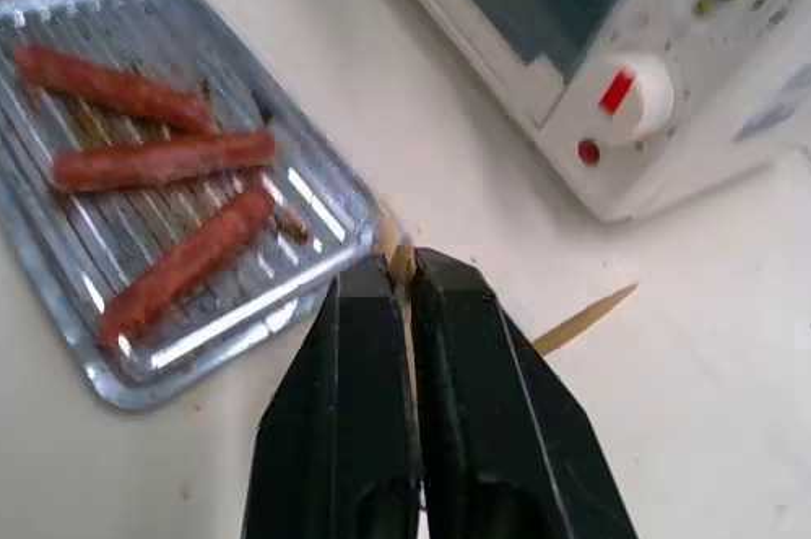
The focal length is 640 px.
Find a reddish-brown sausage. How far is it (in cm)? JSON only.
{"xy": [213, 244], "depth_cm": 25.8}
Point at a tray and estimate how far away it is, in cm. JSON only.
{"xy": [138, 17], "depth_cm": 34.0}
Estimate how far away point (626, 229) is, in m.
0.340
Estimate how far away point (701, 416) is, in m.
0.281
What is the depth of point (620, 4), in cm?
26.5
